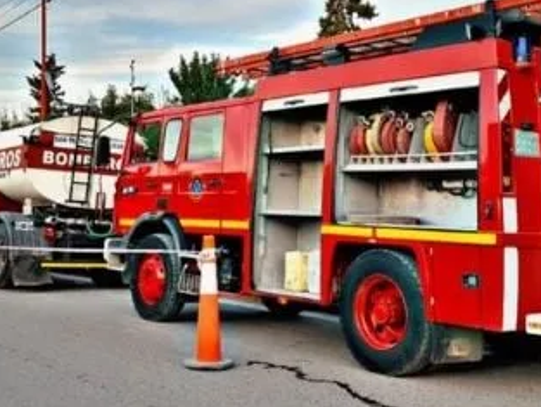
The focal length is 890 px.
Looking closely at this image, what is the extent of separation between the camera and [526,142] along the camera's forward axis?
6.46 m

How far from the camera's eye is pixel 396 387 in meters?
6.72

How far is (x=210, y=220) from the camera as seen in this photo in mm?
9261

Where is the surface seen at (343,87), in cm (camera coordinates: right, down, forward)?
(63, -101, 770)

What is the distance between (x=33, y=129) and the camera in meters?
14.7

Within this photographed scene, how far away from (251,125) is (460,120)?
2534 mm

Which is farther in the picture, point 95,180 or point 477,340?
point 95,180

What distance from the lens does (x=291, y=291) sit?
840cm

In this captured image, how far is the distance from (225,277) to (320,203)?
1335 mm

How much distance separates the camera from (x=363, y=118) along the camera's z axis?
25.5 ft

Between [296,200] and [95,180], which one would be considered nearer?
[296,200]

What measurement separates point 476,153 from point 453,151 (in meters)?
0.29

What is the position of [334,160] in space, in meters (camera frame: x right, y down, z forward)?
(0.56, -0.38, 7.71)

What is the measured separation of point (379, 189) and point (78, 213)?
8235 mm

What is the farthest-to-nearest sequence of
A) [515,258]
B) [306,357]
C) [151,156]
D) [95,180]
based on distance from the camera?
[95,180] → [151,156] → [306,357] → [515,258]

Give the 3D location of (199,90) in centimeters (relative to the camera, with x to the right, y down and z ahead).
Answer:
(-291, -462, 3618)

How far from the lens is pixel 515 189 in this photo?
6.34 meters

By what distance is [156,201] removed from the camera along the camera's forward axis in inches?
404

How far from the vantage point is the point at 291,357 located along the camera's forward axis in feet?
26.6

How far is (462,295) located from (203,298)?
2.16 meters

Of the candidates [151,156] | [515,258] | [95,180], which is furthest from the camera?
[95,180]

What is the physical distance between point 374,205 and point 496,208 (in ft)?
5.80

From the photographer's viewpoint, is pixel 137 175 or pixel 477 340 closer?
pixel 477 340
